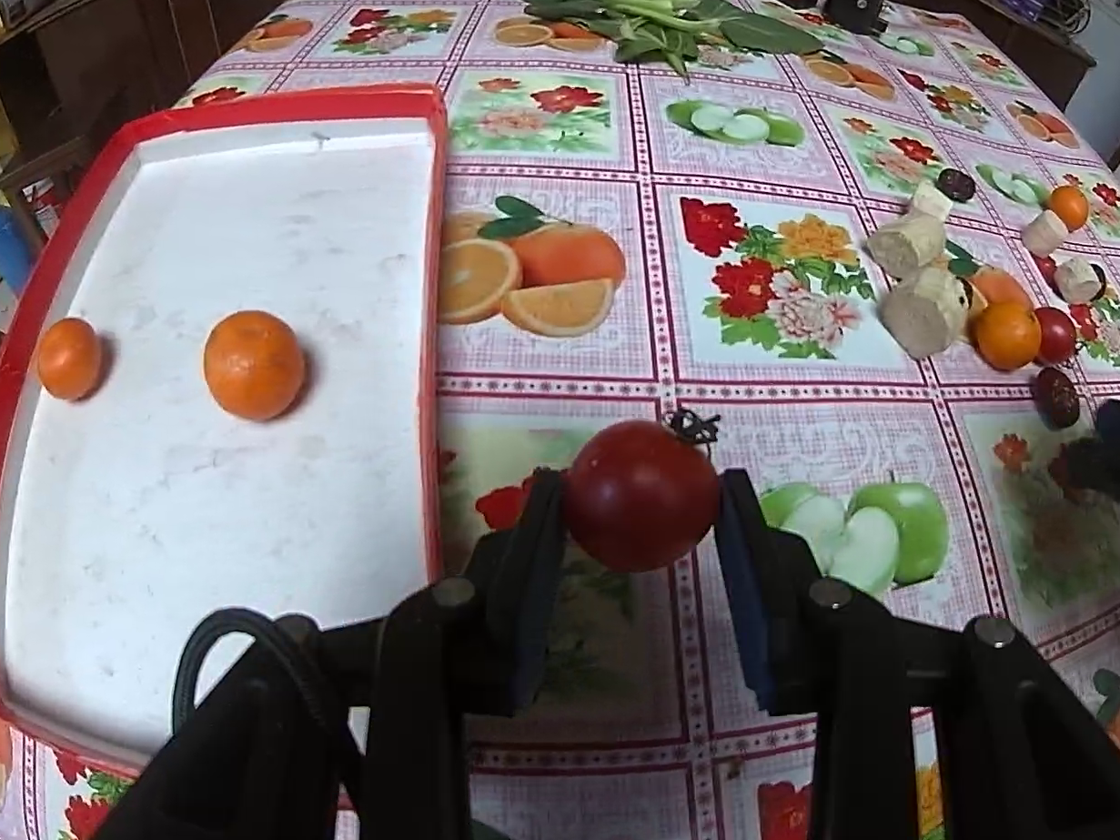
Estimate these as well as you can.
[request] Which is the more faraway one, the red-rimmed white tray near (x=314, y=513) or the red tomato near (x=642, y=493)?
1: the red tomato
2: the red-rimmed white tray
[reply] 2: the red-rimmed white tray
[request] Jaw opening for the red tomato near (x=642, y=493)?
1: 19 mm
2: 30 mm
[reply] 2: 30 mm
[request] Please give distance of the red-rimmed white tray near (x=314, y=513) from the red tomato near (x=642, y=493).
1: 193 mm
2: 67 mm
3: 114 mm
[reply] 3: 114 mm
